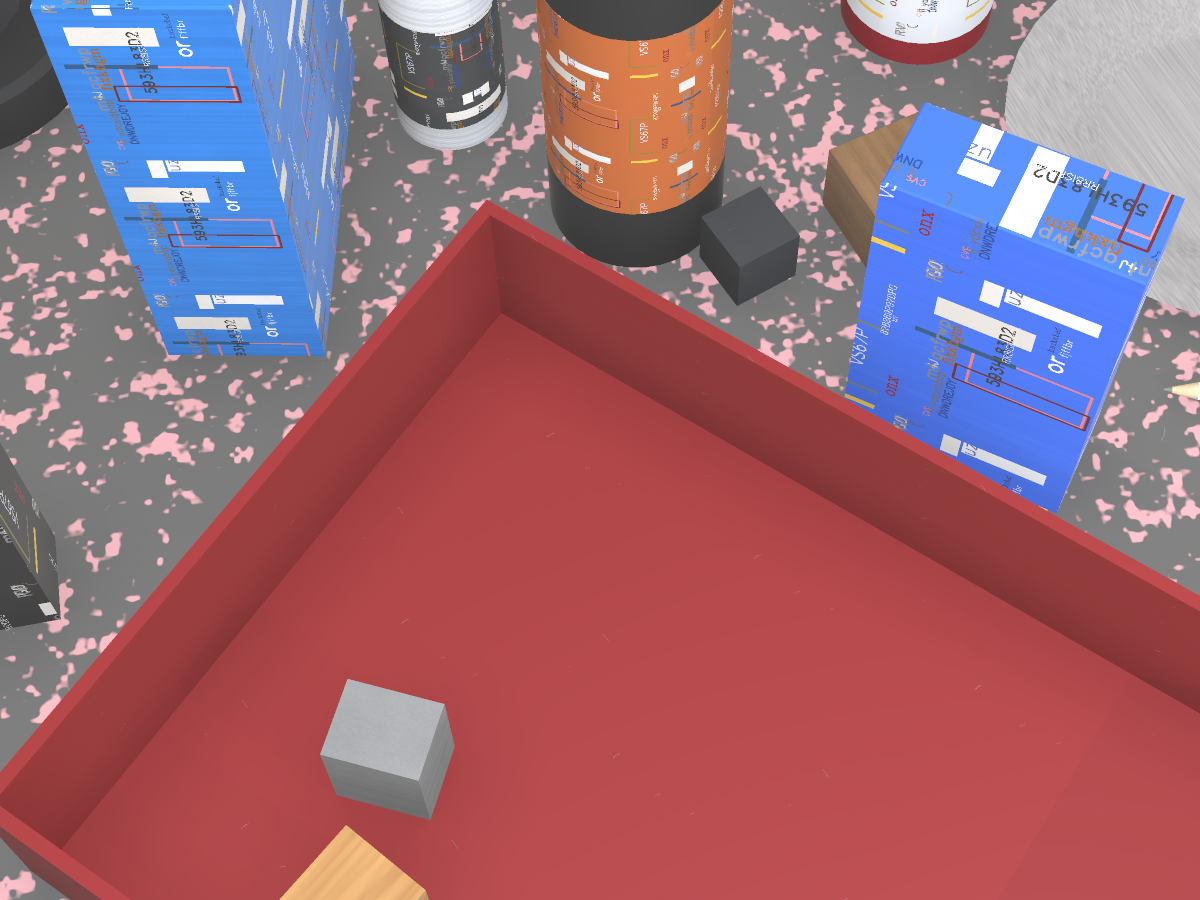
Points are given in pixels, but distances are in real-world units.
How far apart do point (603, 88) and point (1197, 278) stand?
271mm

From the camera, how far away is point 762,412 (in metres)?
0.794

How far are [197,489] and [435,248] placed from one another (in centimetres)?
14.9

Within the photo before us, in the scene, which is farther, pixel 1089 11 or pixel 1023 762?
pixel 1089 11

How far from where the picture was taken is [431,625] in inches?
31.37

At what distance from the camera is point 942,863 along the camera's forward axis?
747 millimetres

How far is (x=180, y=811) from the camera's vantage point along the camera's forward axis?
0.763 meters

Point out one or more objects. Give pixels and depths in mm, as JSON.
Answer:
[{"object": "box", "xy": [216, 157], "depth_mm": 737}]

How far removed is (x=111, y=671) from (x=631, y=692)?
0.196 m

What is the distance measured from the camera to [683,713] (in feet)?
2.550

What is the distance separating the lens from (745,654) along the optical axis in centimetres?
78.8

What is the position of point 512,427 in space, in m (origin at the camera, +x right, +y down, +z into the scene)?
(-0.036, -0.009, 0.838)

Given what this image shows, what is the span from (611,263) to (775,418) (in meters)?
0.127

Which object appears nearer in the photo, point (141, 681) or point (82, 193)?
point (141, 681)

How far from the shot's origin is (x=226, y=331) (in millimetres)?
843

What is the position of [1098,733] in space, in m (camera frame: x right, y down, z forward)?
(0.189, 0.107, 0.770)

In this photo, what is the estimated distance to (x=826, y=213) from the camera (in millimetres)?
890

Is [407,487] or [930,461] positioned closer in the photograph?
[930,461]
